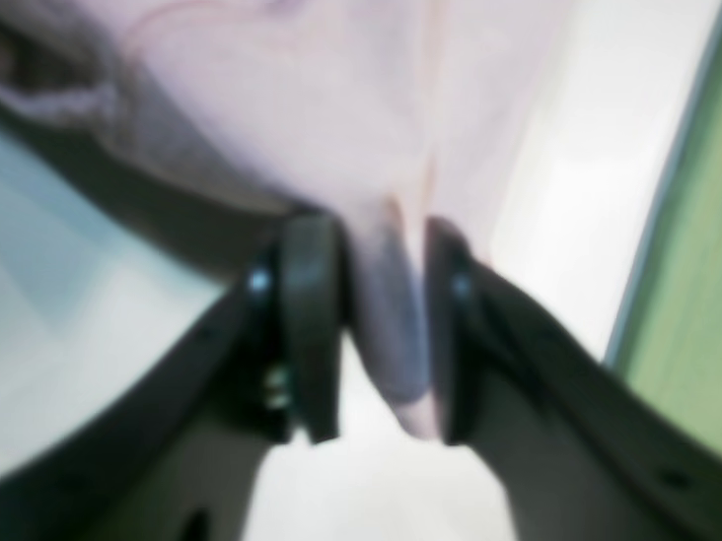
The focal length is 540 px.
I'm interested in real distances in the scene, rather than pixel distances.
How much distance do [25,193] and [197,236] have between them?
1.84 inches

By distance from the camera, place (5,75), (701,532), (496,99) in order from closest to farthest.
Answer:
(701,532) → (5,75) → (496,99)

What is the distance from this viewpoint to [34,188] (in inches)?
5.99

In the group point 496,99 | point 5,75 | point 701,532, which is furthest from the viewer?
point 496,99

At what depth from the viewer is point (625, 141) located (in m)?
0.228

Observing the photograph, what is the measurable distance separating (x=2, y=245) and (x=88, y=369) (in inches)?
1.62

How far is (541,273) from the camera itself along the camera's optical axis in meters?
0.219

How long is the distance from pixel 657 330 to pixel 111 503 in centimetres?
24.8

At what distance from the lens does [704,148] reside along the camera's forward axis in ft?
0.791

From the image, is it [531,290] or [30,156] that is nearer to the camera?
[30,156]

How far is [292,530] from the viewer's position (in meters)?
0.190

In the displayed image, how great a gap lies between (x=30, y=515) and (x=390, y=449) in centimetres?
16.2

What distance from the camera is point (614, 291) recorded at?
234mm

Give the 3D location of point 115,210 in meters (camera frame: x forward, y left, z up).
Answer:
(0.157, 0.069, 0.017)

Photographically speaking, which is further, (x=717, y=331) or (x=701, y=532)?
(x=717, y=331)

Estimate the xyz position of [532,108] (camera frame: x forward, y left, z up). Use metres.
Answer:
(0.206, -0.065, 0.061)

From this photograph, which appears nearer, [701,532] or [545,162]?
[701,532]

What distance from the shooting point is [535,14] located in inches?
7.84

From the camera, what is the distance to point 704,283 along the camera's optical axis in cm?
24.9

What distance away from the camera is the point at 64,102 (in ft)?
0.447

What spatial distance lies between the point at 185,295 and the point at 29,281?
0.137 ft

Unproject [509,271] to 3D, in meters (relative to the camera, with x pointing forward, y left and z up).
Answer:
(0.214, -0.059, -0.001)

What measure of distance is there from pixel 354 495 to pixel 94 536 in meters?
0.161
